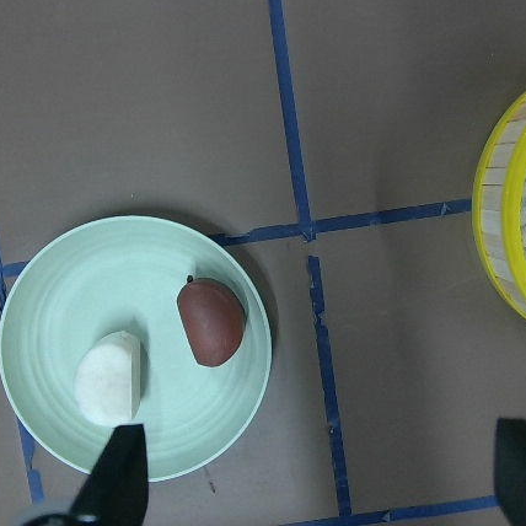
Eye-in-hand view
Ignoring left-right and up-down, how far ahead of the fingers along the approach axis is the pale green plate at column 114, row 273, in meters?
approx. 0.279 m
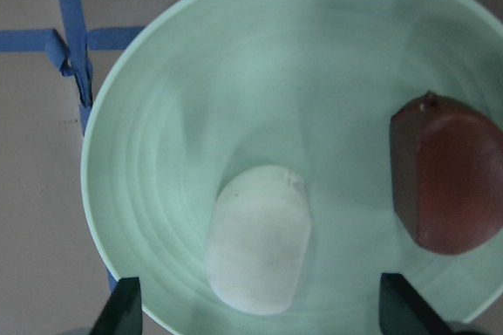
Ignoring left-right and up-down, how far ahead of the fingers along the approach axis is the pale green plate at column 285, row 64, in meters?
approx. 0.026 m
